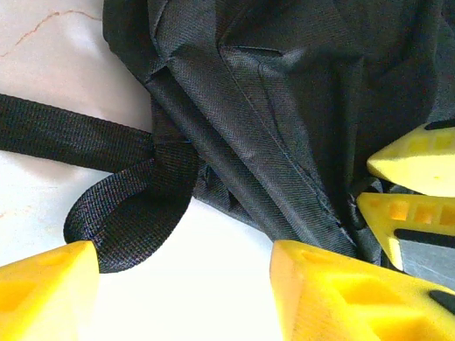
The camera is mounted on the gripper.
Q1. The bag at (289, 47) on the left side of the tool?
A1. no

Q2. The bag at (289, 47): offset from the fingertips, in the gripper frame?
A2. right 2.2in / up 1.3in / forward 4.3in

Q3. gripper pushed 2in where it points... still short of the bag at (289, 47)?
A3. yes

